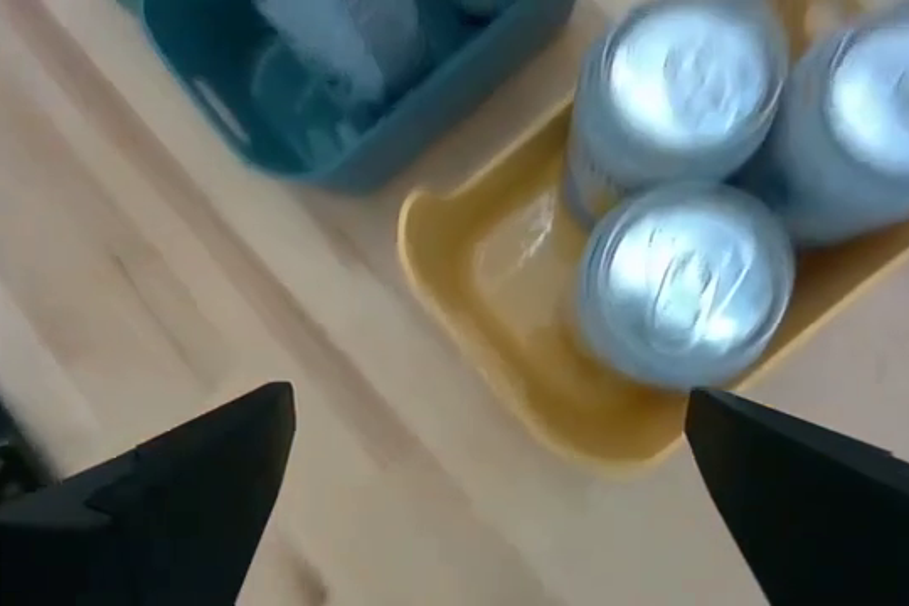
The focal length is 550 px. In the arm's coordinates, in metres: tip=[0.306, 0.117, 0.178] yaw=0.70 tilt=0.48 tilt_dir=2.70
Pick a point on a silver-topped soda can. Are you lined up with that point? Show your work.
Silver-topped soda can: pixel (687, 261)
Spot straight below the gripper: (532, 366)
Gap right in the image ~ 0.051 m
Gap up in the image ~ 0.036 m
Image right, in the arm's axes = (cos(yaw), sin(yaw)) = (cos(0.70), sin(0.70)) = (0.765, 0.644)
Image up, in the arm's axes = (-sin(yaw), cos(yaw)) = (-0.644, 0.765)
Move = gap right * image right + gap up * image up = 0.051 * (0.765, 0.644) + 0.036 * (-0.644, 0.765) = (0.016, 0.060) m
New position = tip + move = (0.306, 0.117) + (0.016, 0.060) = (0.322, 0.177) m
Length of the move = sqrt(0.016**2 + 0.060**2) = 0.062 m
Lined up (within 0.02 m)? 0.062 >= 0.02, so no
